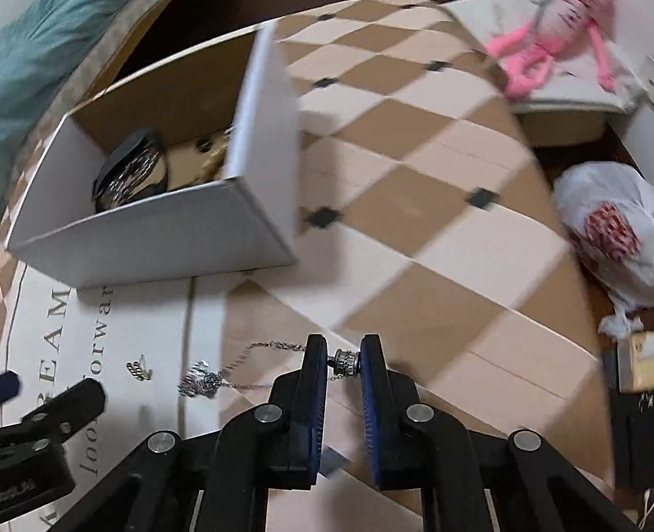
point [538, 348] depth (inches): 5.1
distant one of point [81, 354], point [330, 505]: point [81, 354]
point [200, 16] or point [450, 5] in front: point [450, 5]
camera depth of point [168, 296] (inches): 7.4
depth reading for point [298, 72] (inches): 9.8
